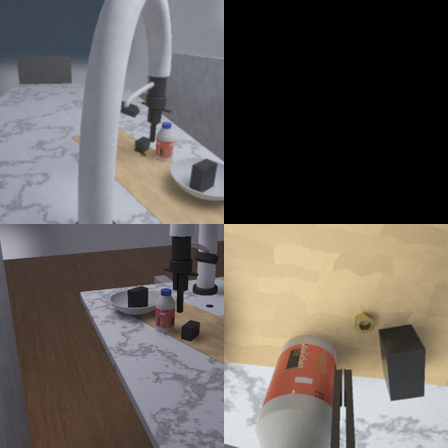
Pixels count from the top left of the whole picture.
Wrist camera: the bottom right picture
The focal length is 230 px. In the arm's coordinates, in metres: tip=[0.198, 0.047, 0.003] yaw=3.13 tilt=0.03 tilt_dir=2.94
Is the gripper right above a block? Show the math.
Block: at (402, 362)
Spot straight below the gripper: (341, 335)
Error right in the image ≈ 0.048 m
Error up in the image ≈ -0.001 m
Image right, in the arm's axes = (cos(yaw), sin(yaw)) = (cos(3.13), sin(3.13)) = (-1.000, 0.012)
Image up, in the arm's axes = (-sin(yaw), cos(yaw)) = (-0.012, -1.000)
Move = error right * image right + error up * image up = 0.048 * (-1.000, 0.012) + (-0.001) * (-0.012, -1.000) = (-0.048, 0.002) m
New position = tip + move = (0.198, 0.047) + (-0.048, 0.002) = (0.150, 0.049) m
Distance to move = sqrt((-0.048)^2 + 0.002^2) = 0.048 m
Lined up (within 0.02 m)? 0.048 >= 0.02, so no
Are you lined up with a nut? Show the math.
Nut: at (366, 327)
Spot straight below the gripper: (341, 335)
Error right in the image ≈ 0.022 m
Error up in the image ≈ 0.011 m
Image right, in the arm's axes = (cos(yaw), sin(yaw)) = (cos(3.13), sin(3.13)) = (-1.000, 0.012)
Image up, in the arm's axes = (-sin(yaw), cos(yaw)) = (-0.012, -1.000)
Move = error right * image right + error up * image up = 0.022 * (-1.000, 0.012) + 0.011 * (-0.012, -1.000) = (-0.022, -0.011) m
New position = tip + move = (0.198, 0.047) + (-0.022, -0.011) = (0.176, 0.036) m
Distance to move = sqrt((-0.022)^2 + (-0.011)^2) = 0.025 m
Lined up (within 0.02 m)? 0.025 >= 0.02, so no
